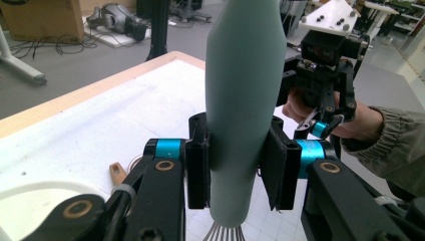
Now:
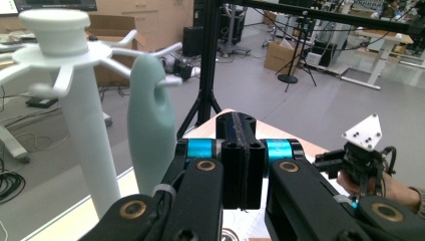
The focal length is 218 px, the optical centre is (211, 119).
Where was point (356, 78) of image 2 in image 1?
hidden
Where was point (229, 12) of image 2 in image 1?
out of view
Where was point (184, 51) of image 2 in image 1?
[138, 12]
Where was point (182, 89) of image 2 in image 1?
[135, 50]
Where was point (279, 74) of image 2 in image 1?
hidden
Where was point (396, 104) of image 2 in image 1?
hidden
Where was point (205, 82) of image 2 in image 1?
[158, 37]
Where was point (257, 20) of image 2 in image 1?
out of view
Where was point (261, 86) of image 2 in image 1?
hidden
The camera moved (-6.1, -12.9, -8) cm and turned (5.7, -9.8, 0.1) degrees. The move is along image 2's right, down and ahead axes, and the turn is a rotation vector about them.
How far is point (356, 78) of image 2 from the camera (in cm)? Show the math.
Match in image 1: hidden, so can't triangulate
Depth ≈ 316.2 cm
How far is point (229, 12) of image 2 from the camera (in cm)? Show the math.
Match in image 1: out of view, so can't triangulate
Depth ≈ 349.5 cm
